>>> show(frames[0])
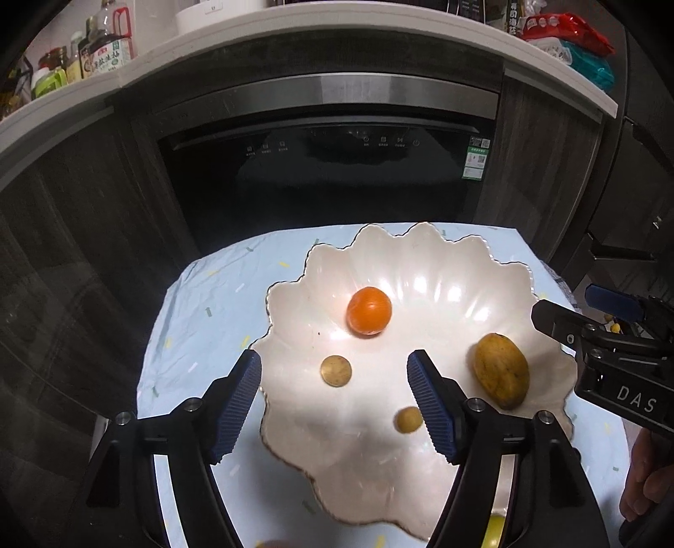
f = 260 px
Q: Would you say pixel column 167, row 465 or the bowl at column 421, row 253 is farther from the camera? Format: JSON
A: {"value": "bowl at column 421, row 253"}
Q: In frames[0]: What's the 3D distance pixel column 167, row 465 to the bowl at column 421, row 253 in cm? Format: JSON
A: {"value_cm": 34.0}
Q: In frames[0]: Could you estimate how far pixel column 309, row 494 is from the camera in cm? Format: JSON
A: {"value_cm": 15.8}
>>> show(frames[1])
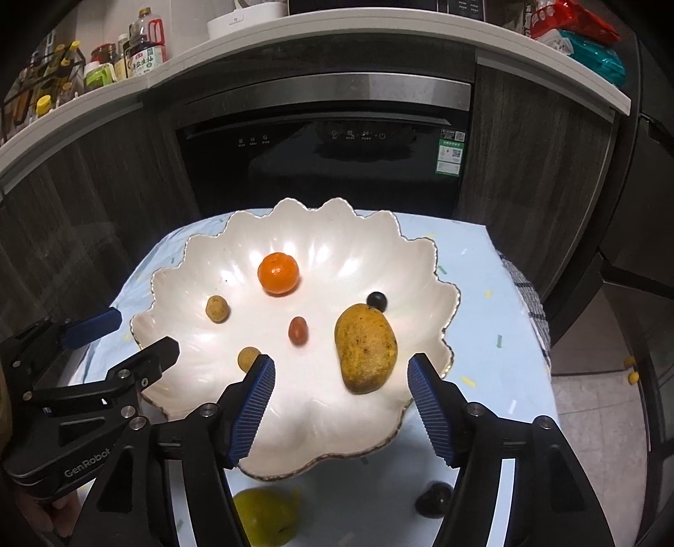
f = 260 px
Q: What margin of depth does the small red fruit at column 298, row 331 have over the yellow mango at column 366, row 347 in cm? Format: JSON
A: {"value_cm": 3.5}
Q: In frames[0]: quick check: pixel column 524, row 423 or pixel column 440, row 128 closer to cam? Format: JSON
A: {"value": "pixel column 524, row 423"}
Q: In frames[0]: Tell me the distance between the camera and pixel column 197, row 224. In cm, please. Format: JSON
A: {"value_cm": 46.3}
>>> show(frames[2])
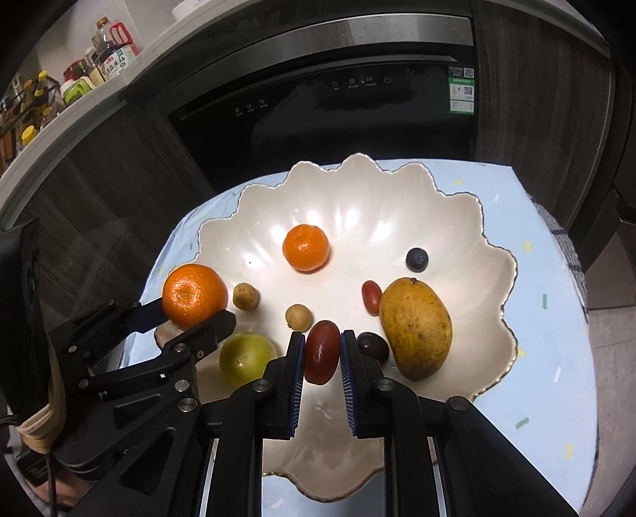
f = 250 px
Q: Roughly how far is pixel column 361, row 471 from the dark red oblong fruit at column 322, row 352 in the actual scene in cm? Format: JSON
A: {"value_cm": 7.4}
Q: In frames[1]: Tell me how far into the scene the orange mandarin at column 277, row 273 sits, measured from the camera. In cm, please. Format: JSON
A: {"value_cm": 25.7}
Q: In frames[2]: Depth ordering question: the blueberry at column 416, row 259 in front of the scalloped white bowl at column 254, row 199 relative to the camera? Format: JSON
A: {"value": true}
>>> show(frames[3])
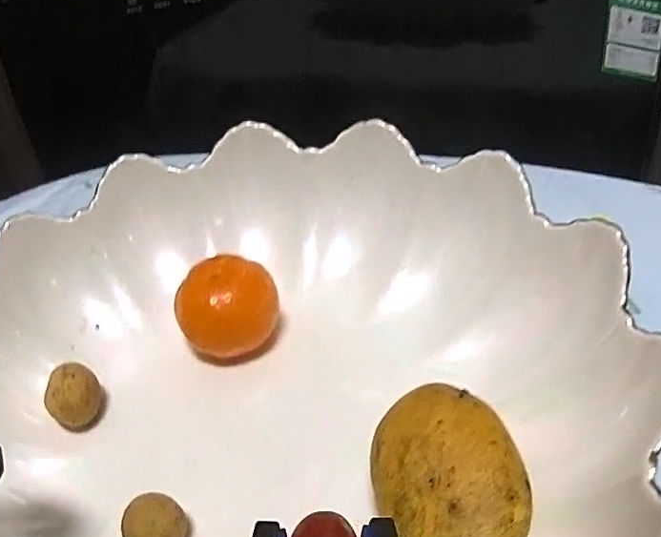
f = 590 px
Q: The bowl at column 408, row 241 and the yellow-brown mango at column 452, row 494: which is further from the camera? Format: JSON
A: {"value": "bowl"}
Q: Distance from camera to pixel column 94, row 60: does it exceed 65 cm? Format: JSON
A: {"value": false}
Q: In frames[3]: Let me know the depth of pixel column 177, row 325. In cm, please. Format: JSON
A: {"value_cm": 26.6}
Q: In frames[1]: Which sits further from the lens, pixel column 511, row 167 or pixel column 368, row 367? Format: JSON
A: {"value": "pixel column 511, row 167"}
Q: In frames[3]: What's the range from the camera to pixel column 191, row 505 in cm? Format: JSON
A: {"value_cm": 19.7}
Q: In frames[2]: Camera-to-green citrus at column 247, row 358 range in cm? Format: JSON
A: {"value_cm": 16.4}
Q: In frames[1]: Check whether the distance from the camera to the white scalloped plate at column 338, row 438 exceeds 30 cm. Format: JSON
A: {"value": false}
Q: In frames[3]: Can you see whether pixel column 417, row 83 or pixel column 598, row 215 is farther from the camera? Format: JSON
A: {"value": "pixel column 417, row 83"}
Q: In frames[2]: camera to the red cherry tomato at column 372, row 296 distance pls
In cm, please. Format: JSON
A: {"value_cm": 19.4}
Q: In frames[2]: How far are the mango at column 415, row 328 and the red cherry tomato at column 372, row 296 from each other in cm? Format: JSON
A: {"value_cm": 5.1}
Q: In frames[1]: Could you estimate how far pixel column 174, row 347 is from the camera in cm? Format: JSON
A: {"value_cm": 13.1}
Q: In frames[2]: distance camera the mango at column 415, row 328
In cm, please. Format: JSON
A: {"value_cm": 15.1}
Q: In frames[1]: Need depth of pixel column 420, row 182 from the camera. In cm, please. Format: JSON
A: {"value_cm": 42.4}
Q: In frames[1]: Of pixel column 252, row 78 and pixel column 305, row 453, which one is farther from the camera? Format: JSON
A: {"value": "pixel column 252, row 78"}
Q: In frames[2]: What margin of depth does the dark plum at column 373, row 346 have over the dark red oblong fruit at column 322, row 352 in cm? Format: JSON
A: {"value_cm": 5.0}
